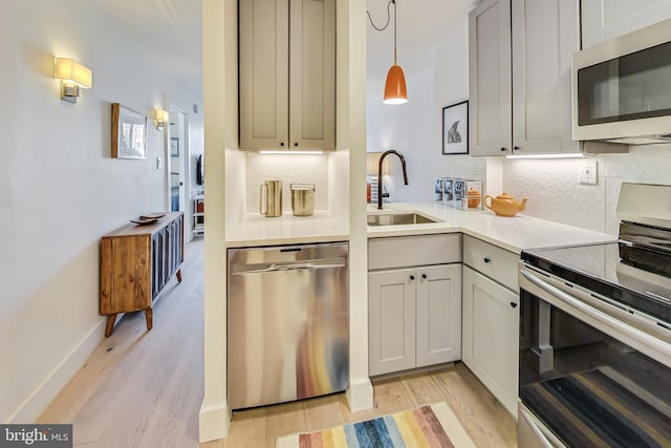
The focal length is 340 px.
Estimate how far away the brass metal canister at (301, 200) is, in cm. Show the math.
Opposite edges: (302, 183), (302, 216)
Actual size ≈ 20.9 cm
Size in pixels = 216 − 183 = 33 px
Depth = focal length × actual size / size in pixels = 340 × 20.9 / 33 = 215.3 cm
